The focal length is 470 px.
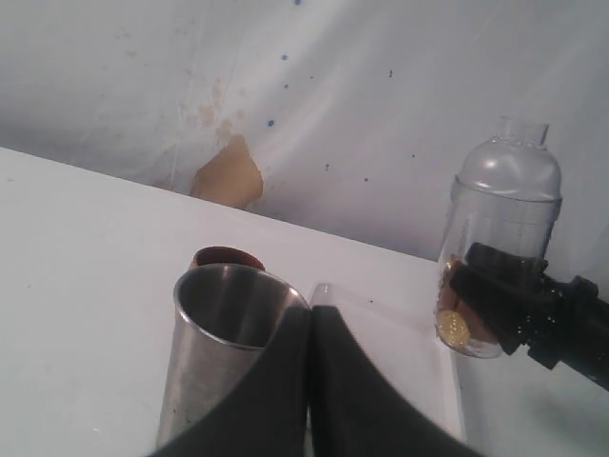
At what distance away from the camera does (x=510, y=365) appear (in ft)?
1.861

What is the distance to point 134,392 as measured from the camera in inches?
14.44

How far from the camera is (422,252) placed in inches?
34.65

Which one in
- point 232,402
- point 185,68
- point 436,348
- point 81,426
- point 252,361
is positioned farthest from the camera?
point 185,68

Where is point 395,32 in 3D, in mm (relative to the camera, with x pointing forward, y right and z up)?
(727, 143, 270)

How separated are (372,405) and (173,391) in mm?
251

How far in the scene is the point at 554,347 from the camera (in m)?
0.346

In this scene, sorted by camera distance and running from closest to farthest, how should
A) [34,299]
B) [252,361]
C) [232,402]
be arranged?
[232,402], [252,361], [34,299]

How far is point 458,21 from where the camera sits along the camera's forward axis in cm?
72.6

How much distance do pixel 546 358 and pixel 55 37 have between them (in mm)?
737

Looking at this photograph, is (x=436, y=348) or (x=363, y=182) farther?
(x=363, y=182)

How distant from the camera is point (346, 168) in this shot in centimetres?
80.5

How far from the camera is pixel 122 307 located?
1.483 ft

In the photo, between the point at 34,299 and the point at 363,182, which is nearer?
the point at 34,299

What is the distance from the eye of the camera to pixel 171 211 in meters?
0.672

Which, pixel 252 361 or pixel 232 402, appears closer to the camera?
pixel 232 402

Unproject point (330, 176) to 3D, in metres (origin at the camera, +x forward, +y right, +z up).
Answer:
(0.809, 0.048, 0.054)

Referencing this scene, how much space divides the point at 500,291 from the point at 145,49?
24.00 inches

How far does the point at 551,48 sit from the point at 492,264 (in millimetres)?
554

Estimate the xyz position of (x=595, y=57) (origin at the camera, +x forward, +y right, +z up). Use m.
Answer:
(0.758, 0.469, 0.240)

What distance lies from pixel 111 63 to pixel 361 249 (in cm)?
47.9

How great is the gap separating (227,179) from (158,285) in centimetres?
32.3

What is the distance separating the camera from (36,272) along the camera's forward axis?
45.9cm
